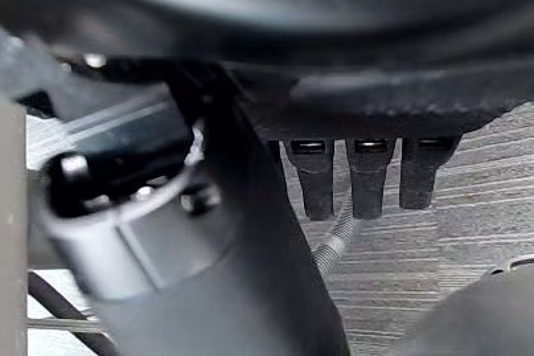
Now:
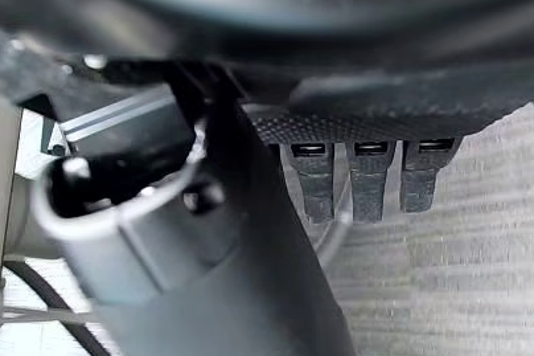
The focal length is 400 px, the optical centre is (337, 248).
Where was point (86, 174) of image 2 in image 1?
on the gripper
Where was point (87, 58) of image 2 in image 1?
on the gripper
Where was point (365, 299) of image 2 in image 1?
[387, 271]
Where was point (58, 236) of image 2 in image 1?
on the gripper
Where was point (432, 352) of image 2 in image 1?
hidden
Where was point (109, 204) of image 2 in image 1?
on the gripper
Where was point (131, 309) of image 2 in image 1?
on the gripper
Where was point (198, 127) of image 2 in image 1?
on the gripper
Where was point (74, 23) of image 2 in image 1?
on the gripper
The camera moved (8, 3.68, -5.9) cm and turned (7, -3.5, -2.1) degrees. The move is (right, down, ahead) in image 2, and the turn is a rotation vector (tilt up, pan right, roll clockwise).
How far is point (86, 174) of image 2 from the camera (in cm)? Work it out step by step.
In image 1: it moves with the camera, so can't triangulate
Estimated depth ≈ 5.8 cm
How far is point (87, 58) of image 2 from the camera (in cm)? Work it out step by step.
In image 1: it moves with the camera, so can't triangulate
Estimated depth ≈ 5.1 cm
